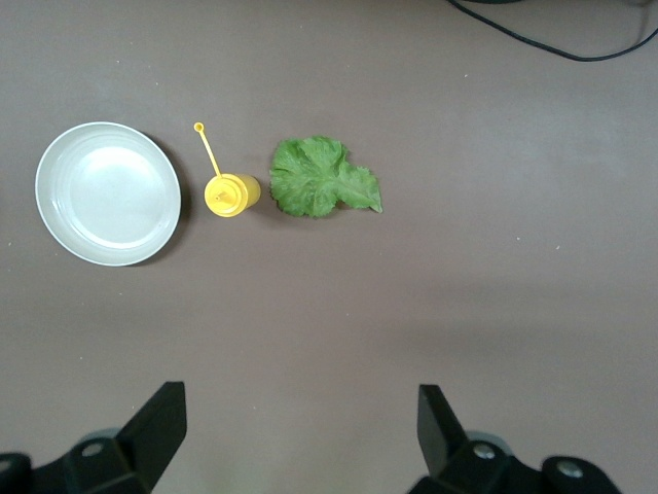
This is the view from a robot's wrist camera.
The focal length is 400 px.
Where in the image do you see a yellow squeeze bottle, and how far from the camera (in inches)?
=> (231,193), 16.8 in
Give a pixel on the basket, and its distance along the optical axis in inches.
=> Not in frame.
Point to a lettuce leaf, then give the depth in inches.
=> (321,178), 22.3 in
